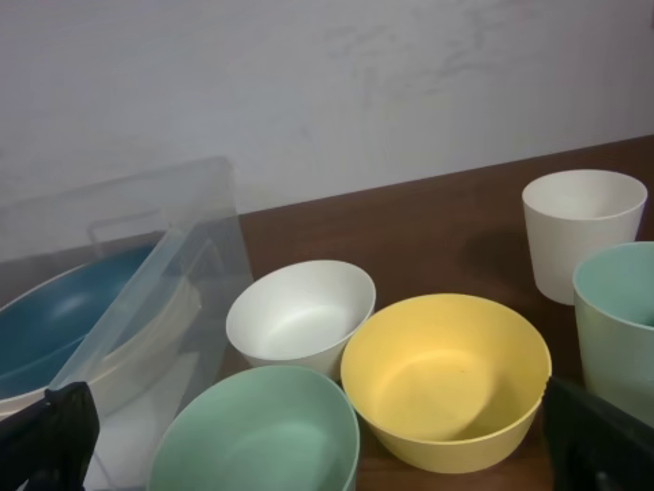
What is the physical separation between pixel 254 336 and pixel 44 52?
0.478 meters

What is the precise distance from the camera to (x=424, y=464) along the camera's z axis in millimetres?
246

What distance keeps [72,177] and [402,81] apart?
1.603ft

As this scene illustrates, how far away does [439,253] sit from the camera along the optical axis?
17.77 inches

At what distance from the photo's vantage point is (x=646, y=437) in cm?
7.1

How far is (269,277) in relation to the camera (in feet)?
1.272

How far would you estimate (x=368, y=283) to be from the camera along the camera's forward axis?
13.93 inches

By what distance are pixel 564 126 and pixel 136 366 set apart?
0.560 m

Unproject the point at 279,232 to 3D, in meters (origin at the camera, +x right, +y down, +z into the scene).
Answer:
(-0.061, -0.017, 0.572)

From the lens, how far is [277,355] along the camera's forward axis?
368 millimetres

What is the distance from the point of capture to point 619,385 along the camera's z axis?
23.5 cm

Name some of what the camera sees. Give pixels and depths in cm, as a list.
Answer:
- container (176,233): 30.5 cm

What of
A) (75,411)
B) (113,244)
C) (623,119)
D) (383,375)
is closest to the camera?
(75,411)

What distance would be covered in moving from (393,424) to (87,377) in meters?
0.185

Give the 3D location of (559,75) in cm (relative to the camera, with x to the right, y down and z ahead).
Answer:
(27.7, -20.2, 53.5)

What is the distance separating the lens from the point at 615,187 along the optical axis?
1.092ft

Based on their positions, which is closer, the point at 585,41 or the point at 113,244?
the point at 113,244

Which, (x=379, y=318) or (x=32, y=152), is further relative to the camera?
(x=32, y=152)
